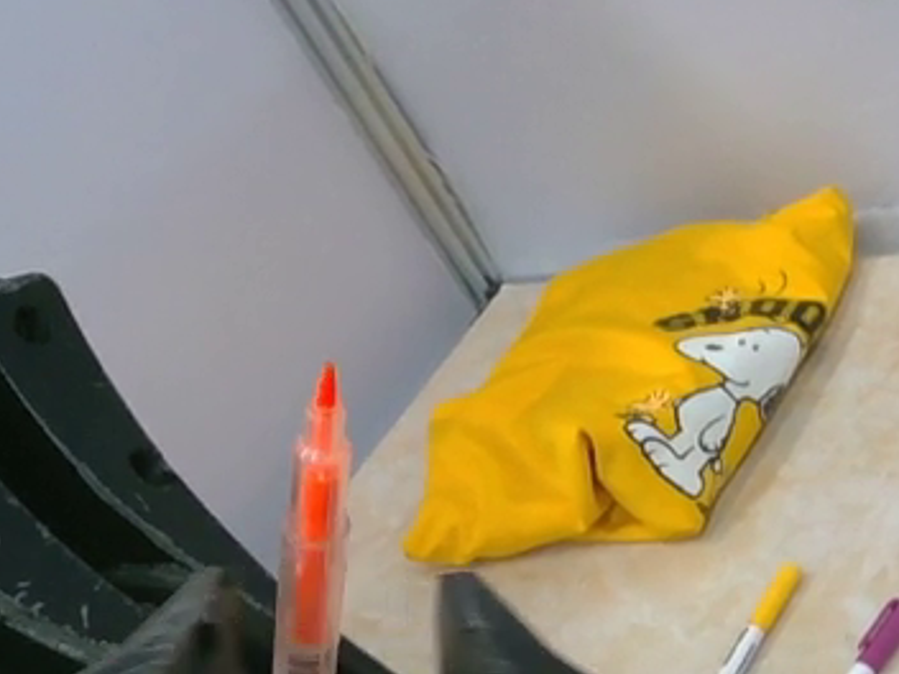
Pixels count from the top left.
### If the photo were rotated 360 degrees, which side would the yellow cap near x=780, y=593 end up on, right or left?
right

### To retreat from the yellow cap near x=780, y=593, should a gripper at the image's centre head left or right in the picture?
left

